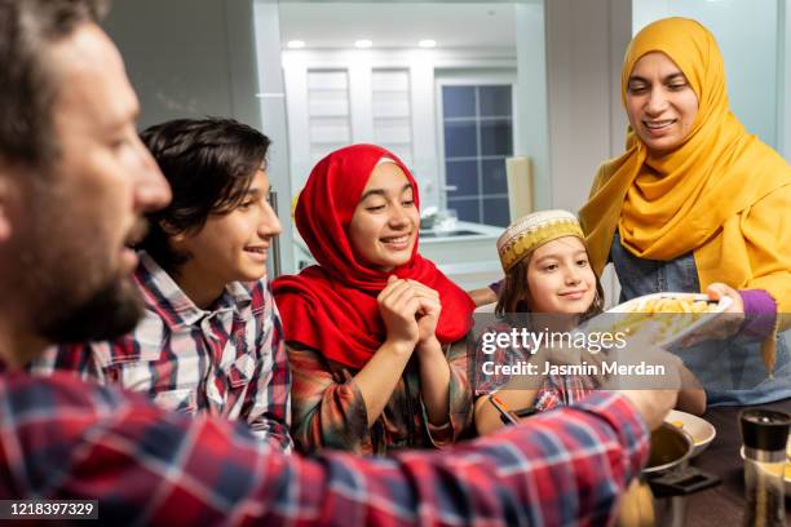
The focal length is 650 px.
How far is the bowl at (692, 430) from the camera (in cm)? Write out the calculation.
Endpoints: (672, 410), (703, 450)
Physical span: about 8.5 cm
Span in pixels = sqrt((703 - 672)^2 + (450 - 410)^2) = 51 px
Distance = focal length * physical span / span in pixels = 650 * 8.5 / 51 = 108.3 cm
